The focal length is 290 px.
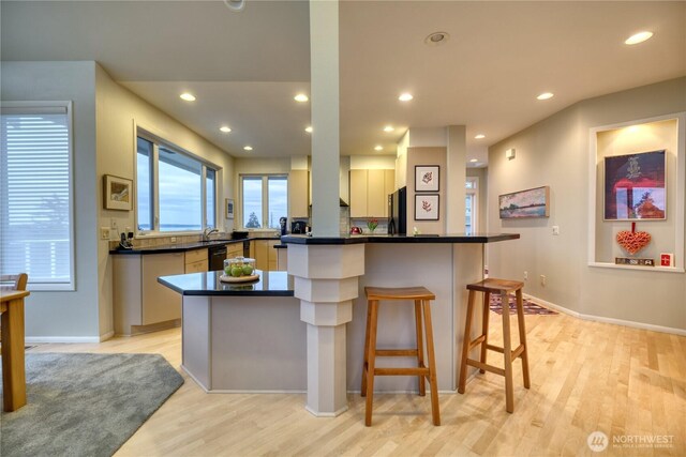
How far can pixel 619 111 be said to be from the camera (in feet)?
10.5

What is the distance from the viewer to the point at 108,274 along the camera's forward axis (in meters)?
2.85

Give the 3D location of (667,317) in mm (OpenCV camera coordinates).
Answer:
(3351, 919, 2969)

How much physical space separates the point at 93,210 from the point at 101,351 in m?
1.30

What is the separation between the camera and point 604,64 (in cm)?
265

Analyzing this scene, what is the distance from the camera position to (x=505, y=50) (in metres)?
2.42

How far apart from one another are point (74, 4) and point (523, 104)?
14.3ft

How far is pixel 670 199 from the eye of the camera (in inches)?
118

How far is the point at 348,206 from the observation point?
6.07m

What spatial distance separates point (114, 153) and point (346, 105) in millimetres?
2589

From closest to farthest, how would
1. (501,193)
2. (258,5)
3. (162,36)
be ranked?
(258,5) → (162,36) → (501,193)

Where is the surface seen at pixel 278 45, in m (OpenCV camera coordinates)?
(-0.54, -1.54, 2.41)

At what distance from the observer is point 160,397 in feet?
5.96

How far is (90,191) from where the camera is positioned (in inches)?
107

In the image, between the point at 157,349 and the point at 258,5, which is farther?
the point at 157,349

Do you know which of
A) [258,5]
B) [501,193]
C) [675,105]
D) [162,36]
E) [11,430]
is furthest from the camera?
[501,193]

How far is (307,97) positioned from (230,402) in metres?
3.09

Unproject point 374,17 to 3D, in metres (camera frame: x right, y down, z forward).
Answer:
(0.23, -1.51, 2.05)

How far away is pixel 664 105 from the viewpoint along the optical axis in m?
2.98

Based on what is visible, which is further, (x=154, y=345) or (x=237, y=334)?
(x=154, y=345)

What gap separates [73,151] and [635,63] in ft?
17.3

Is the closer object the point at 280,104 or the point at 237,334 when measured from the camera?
the point at 237,334

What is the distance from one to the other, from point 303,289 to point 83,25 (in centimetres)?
269
